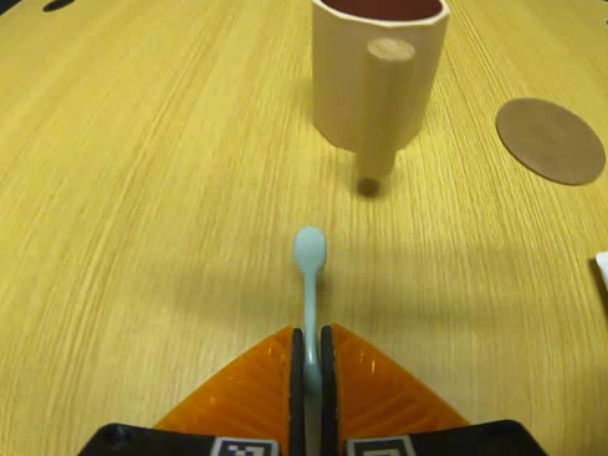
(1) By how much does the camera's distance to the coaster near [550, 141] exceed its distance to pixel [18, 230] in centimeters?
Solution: 3.3
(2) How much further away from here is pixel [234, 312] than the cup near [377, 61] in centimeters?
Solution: 4.5
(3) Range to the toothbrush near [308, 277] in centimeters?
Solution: 17.5
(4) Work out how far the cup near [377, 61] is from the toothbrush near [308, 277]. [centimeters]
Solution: 10.8
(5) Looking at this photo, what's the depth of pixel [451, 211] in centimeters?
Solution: 21.3
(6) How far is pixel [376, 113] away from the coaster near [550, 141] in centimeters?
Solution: 16.2
